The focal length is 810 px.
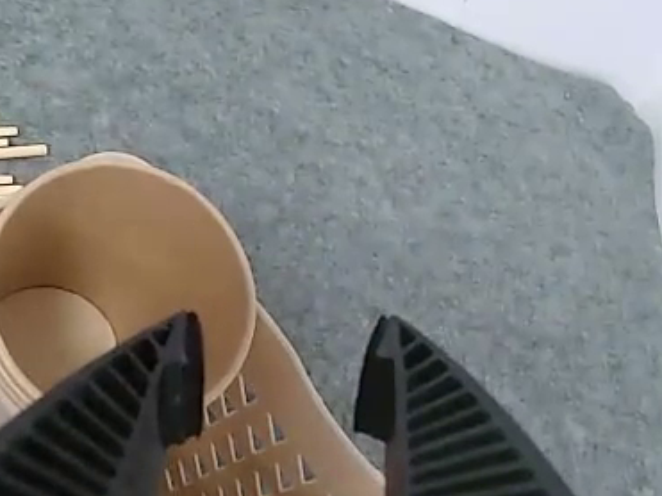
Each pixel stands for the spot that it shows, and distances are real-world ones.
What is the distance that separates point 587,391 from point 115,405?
45.9cm

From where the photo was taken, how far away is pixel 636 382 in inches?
21.50

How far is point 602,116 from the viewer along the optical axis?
2.114ft

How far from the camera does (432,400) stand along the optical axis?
0.374 ft

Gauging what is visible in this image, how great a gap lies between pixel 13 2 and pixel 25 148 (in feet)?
0.302

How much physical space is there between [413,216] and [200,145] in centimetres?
14.1

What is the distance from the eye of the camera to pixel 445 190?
1.739 ft

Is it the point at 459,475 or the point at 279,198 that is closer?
the point at 459,475

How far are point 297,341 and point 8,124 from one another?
18.7cm

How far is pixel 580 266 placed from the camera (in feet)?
1.854

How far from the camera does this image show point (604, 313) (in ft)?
1.831

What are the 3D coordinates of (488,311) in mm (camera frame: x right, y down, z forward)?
(94, 38, 506)

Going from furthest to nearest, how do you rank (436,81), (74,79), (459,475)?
(436,81) > (74,79) > (459,475)

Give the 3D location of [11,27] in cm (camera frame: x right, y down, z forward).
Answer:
(-17.2, -11.8, 41.5)

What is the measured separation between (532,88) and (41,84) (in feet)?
1.204

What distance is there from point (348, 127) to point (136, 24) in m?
0.146

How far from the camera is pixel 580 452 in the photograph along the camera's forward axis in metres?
0.501

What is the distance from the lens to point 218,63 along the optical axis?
477 millimetres

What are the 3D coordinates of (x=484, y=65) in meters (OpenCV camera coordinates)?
(0.112, -0.134, 0.600)

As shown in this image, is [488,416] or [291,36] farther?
[291,36]

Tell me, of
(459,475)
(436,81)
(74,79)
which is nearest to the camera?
(459,475)

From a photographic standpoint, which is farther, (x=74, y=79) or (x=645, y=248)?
(x=645, y=248)

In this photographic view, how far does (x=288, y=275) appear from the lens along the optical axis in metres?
0.443
